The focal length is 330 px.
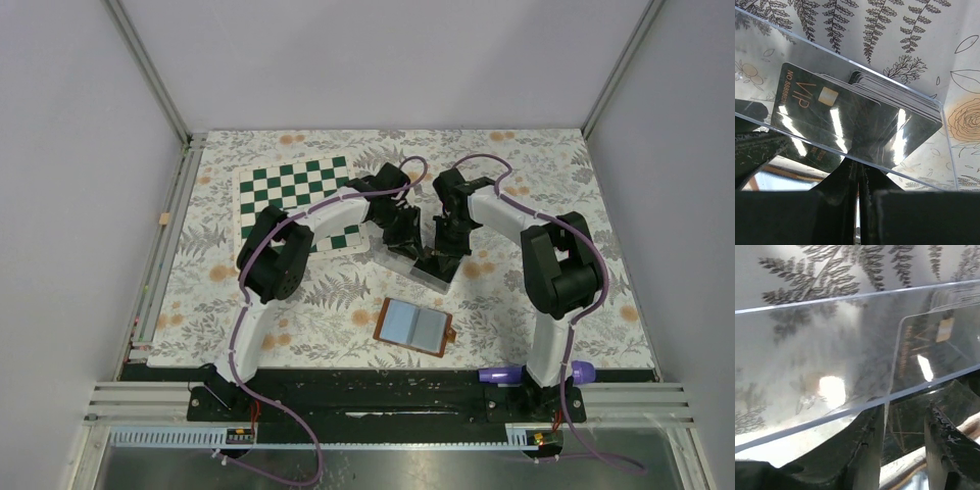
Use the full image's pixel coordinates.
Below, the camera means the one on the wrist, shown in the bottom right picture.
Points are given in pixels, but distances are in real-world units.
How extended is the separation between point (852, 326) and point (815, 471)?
0.084 meters

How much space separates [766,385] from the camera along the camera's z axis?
0.139 metres

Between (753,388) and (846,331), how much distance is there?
0.143 feet

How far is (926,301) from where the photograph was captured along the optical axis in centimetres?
15.0

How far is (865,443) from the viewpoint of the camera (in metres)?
0.094

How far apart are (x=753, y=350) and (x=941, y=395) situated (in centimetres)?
9.8

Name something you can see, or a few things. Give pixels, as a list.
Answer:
- black card (926, 343)

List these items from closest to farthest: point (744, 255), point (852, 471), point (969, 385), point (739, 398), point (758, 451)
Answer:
1. point (852, 471)
2. point (744, 255)
3. point (739, 398)
4. point (758, 451)
5. point (969, 385)

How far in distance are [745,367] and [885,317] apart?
2.37 inches

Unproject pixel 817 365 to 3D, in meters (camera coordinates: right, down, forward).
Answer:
(-0.017, -0.001, 0.147)

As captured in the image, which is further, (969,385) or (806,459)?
(969,385)

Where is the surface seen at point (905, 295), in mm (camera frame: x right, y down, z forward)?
(22, -33, 148)

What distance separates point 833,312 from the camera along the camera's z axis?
0.449 ft

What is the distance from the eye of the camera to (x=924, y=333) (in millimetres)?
139

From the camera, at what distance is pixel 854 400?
0.537ft

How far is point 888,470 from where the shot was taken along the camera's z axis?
228 mm

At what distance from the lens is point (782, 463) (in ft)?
0.542

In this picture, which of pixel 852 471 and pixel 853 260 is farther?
pixel 853 260
